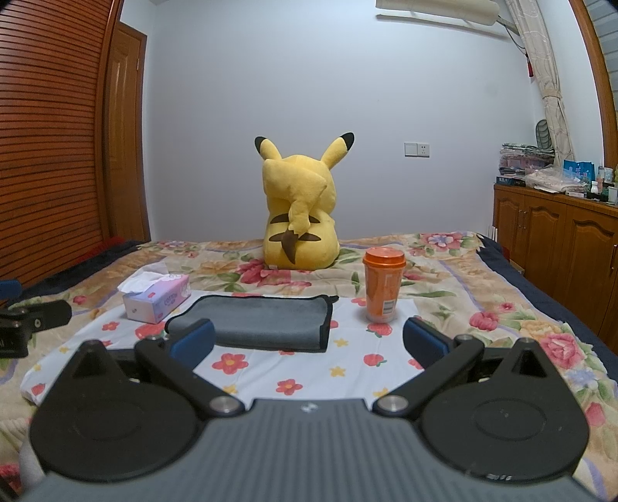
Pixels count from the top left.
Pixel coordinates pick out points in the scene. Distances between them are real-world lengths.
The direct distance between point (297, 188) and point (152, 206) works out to 6 feet.
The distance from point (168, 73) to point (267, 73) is 3 feet.
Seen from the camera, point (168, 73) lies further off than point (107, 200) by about 2 feet.
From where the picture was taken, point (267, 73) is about 5 feet away.
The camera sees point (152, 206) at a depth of 6 feet.
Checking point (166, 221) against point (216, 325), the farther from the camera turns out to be point (166, 221).
